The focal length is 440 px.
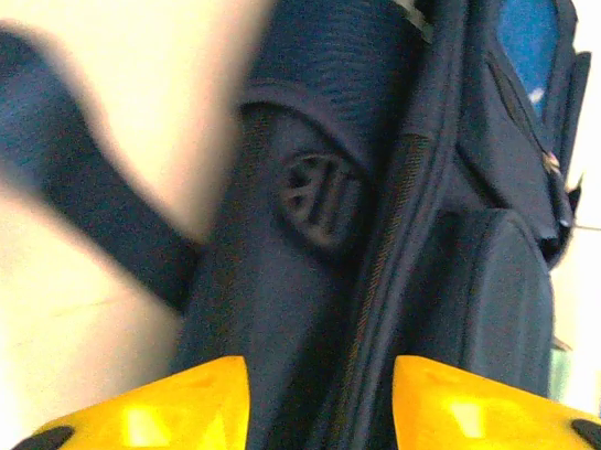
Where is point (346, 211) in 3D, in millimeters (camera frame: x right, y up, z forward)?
(15, 5, 144)

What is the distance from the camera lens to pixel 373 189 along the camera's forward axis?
152 mm

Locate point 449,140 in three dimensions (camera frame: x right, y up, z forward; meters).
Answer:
(0.052, 0.029, 0.148)

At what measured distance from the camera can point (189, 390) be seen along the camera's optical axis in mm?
77

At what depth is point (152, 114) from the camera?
14.2 centimetres

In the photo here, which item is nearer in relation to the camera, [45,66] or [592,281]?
[45,66]

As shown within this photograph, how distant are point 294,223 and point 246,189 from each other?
0.060ft

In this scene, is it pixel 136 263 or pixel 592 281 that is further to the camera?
pixel 592 281

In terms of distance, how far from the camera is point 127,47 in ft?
0.437

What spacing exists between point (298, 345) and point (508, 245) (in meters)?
0.091

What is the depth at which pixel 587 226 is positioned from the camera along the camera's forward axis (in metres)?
0.781

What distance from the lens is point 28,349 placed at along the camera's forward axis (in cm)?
12.2

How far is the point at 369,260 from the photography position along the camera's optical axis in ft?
0.447

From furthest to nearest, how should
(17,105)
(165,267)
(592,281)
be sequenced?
(592,281) > (165,267) > (17,105)

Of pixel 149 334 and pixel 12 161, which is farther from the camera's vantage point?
pixel 149 334

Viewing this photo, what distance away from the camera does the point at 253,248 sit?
0.424 ft

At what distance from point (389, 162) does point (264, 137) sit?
0.046 meters

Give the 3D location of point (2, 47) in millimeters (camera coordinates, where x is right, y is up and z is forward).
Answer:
(-72, 43, 105)

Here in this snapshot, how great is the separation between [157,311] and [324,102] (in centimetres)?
9.2

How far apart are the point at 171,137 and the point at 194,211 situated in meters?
0.028

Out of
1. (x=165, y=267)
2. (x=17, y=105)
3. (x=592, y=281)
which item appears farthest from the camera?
(x=592, y=281)

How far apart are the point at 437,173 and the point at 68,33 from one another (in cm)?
11.7

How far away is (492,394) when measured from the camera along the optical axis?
72 millimetres
